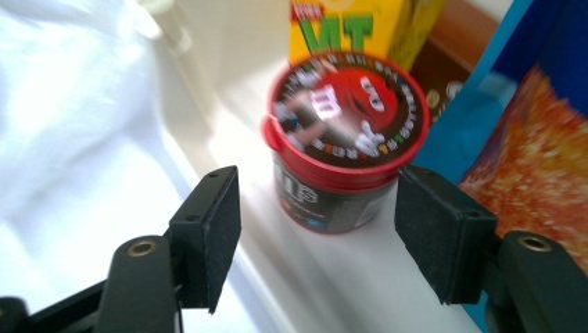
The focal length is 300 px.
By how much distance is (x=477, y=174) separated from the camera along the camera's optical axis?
12.8cm

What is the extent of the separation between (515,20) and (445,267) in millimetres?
86

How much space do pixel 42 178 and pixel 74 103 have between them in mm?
56

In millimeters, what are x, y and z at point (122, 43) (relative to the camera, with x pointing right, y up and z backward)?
(-92, 67, -162)

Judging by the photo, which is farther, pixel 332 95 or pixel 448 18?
pixel 448 18

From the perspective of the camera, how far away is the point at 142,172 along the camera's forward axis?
0.620 ft

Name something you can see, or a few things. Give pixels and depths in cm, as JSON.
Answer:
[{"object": "yellow carton", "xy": [347, 27], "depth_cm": 14.1}, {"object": "red lid", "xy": [346, 139], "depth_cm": 11.2}, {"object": "blue snack bag", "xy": [541, 139], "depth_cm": 9.0}]

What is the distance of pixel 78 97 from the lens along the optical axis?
0.157 metres

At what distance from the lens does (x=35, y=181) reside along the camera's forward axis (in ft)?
0.563

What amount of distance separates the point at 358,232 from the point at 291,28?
4.70 inches

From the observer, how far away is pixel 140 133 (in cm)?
20.3

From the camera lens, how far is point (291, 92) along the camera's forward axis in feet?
0.329

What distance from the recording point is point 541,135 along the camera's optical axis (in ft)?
0.294

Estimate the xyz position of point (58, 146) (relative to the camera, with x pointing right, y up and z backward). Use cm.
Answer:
(-13.1, 1.1, -16.7)

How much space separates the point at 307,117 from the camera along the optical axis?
109 millimetres

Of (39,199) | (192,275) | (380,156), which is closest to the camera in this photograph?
(192,275)

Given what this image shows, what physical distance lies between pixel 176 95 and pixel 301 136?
8.5cm

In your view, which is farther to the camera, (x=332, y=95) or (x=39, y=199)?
(x=39, y=199)
